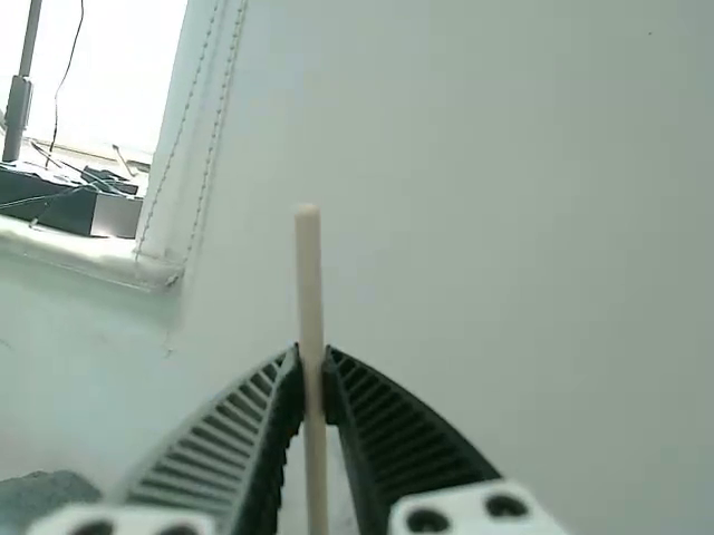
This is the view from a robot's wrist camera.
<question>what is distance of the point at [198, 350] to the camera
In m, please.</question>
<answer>Approx. 0.580 m</answer>
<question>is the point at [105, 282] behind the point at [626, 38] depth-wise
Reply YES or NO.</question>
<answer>YES</answer>
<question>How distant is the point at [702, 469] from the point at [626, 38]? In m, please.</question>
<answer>Approx. 0.379 m</answer>
